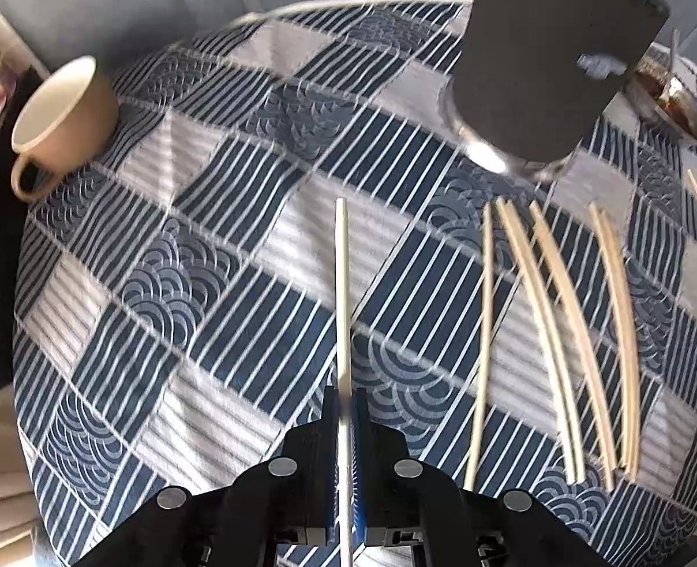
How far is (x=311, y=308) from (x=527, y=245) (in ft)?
0.480

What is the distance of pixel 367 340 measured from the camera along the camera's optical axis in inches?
8.01

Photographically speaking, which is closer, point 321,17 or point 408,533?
point 408,533

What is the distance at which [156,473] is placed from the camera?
0.586ft

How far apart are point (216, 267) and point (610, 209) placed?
302mm

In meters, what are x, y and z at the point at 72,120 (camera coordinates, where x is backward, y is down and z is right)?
(-0.193, -0.133, -0.211)

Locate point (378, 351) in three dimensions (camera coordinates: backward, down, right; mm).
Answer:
(-202, 39, 17)

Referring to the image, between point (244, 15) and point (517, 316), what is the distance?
1.260 ft

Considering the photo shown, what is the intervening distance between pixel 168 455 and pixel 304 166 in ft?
0.695

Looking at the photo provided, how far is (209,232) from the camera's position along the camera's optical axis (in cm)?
22.4

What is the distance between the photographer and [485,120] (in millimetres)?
213

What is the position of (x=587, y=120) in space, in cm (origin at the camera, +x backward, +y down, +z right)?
(-17.6, -11.0, 15.5)

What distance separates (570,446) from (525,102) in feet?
0.709

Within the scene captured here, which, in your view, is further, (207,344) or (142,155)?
(142,155)

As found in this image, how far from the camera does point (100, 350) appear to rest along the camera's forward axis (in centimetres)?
20.2

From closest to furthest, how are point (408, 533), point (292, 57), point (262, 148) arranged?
1. point (408, 533)
2. point (262, 148)
3. point (292, 57)

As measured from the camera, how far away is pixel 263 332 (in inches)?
8.08

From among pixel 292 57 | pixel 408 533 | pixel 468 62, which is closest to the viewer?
pixel 408 533

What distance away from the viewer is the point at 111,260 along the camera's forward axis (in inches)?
8.67

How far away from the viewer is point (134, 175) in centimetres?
24.0

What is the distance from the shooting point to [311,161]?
0.238 m

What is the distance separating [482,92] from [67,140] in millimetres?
308

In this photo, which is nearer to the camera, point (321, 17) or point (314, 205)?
point (314, 205)
